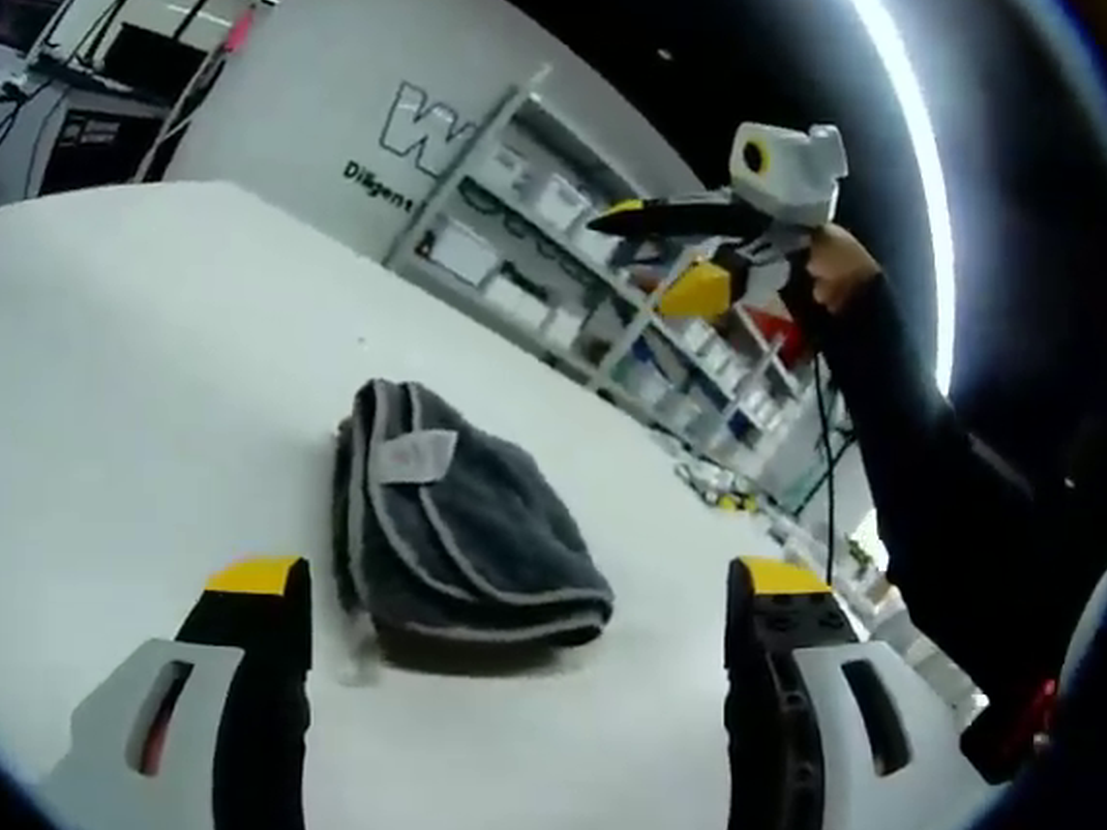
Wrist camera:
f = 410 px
> The location of the small white tag near (x=415, y=457): how do I move the grey towel near (x=471, y=554) there, using the camera's left/right, up/down and forward/back?
1.3 in to the left, 1.9 in up and 0.9 in forward
> Quick check: is the small white tag too wide for fingers that open to 2 in? Reply YES or NO.
NO
